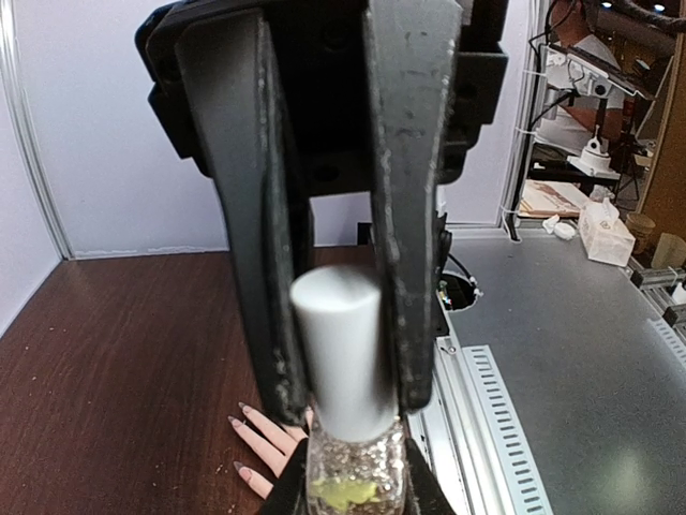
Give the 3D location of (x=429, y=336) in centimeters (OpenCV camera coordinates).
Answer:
(1.1, 1.0, 5.1)

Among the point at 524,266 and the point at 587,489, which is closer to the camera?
the point at 587,489

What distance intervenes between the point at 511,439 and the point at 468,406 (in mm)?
65

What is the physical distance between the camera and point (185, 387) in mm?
404

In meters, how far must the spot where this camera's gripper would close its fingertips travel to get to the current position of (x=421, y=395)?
0.055

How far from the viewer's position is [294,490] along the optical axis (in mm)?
65

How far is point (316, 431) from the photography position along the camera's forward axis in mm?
69

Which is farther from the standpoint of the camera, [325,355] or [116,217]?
[116,217]

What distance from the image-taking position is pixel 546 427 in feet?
1.144

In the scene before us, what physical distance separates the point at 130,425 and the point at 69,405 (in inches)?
4.52

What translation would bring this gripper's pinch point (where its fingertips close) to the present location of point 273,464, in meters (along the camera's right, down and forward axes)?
(-0.077, 0.134, 0.214)

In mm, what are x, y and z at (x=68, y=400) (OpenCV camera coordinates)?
(-387, 179, 364)

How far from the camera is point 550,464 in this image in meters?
0.310

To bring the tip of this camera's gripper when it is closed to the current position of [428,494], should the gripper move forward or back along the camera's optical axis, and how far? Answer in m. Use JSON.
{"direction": "back", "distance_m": 0.031}

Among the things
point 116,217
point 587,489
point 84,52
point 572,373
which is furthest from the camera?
point 116,217

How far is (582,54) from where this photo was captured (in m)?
0.465

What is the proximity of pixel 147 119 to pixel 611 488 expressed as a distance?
34.80 inches

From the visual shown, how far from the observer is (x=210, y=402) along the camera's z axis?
388 mm

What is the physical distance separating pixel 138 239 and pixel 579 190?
1.261 meters

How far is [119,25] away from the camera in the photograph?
0.449 meters

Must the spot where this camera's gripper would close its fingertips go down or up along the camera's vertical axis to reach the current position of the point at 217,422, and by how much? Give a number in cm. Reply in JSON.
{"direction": "down", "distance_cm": 12.2}

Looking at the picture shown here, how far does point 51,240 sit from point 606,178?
1.643 m

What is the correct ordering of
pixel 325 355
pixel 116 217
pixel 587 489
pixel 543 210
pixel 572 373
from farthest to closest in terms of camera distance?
pixel 543 210 → pixel 116 217 → pixel 572 373 → pixel 587 489 → pixel 325 355

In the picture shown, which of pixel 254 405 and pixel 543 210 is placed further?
pixel 543 210

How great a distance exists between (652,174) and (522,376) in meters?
2.870

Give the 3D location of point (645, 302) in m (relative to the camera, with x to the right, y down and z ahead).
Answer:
(0.547, 0.062, 0.518)

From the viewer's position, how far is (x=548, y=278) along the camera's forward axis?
0.582 meters
